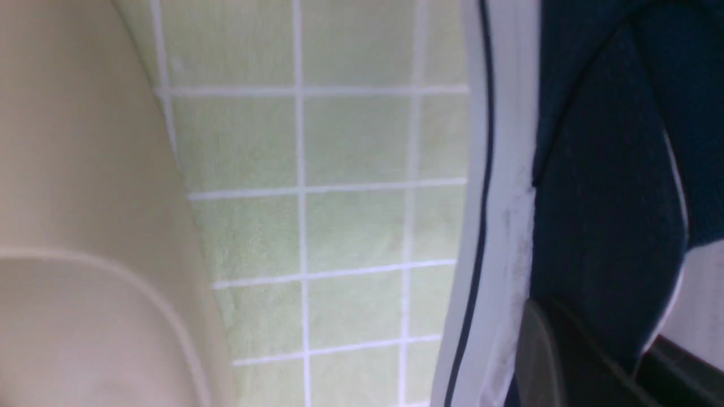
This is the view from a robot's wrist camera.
Prompt: Tell me how far into the scene the point at [348, 155] sits, measured from the camera. (in millimetres)
Response: 212 mm or so.

Prompt: Tell me how far into the scene the point at [6, 76] sits, measured from the camera. (in millimetres)
Response: 134 mm or so.

Prompt: Tell me how far into the scene the point at [611, 387] sits, measured from the camera. (in millimetres)
Response: 85 mm or so.

